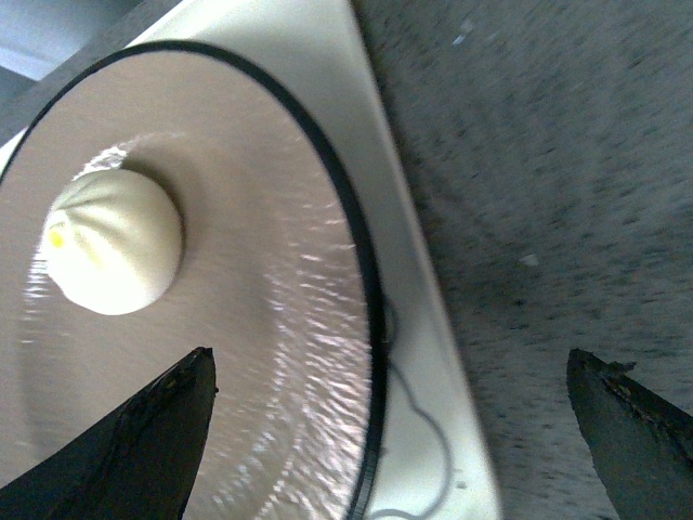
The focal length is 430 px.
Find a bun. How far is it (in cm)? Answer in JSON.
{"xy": [114, 255], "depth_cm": 16.5}
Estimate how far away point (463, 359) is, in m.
0.151
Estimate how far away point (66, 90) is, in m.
0.193
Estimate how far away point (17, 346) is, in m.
0.237
